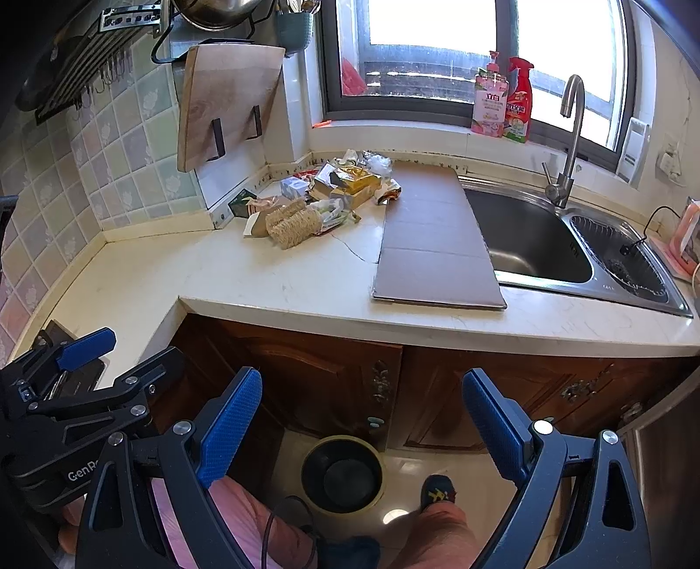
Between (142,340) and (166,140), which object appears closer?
(142,340)

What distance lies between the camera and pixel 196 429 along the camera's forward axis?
7.0 centimetres

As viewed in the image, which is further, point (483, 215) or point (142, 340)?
point (483, 215)

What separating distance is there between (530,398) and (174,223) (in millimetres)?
790

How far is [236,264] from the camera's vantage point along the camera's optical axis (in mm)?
385

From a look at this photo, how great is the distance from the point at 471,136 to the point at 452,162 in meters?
0.09

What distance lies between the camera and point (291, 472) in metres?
0.79

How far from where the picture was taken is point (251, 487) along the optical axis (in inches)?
25.29

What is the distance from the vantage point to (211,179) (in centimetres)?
44.3

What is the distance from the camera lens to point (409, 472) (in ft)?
2.59

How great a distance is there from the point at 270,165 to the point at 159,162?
0.30 metres

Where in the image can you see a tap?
(574, 149)

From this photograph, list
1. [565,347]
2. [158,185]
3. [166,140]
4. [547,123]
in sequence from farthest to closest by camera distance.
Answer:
[547,123] > [158,185] > [166,140] > [565,347]

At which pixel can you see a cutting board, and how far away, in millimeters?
(228, 105), 355 millimeters

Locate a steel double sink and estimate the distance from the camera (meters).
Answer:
(569, 245), 0.473 meters

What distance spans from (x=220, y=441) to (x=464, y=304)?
287 mm

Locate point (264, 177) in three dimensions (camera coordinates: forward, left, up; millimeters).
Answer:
(612, 234, 307)

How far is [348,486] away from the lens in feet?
2.49

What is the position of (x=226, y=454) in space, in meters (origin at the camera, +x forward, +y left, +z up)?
(0.075, 0.045, -0.053)

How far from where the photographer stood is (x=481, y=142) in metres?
0.58
